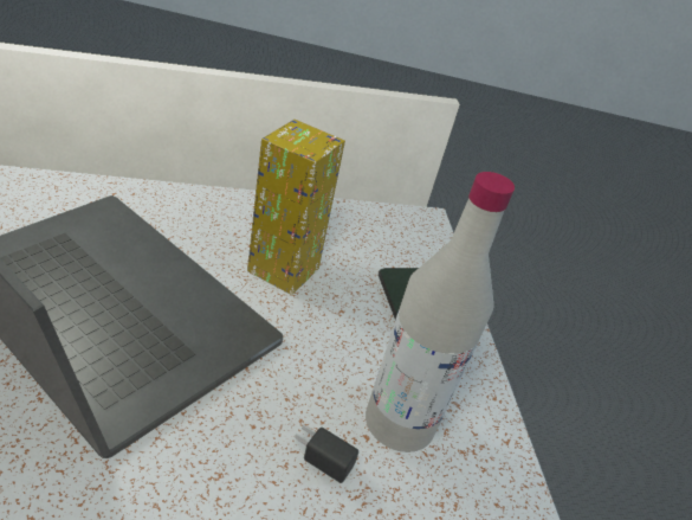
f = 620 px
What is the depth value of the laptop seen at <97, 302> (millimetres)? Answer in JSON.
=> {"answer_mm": 690}
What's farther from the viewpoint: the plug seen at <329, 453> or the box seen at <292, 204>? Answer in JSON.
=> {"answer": "box"}
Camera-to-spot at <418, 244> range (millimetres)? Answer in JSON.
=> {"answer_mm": 913}
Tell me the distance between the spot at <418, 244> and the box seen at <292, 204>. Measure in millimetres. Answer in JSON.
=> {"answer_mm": 273}
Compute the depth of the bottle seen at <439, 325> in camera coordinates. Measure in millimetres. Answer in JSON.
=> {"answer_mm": 519}
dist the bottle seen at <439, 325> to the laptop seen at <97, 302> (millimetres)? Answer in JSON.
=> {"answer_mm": 400}
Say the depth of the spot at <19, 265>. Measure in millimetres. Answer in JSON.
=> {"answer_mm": 711}
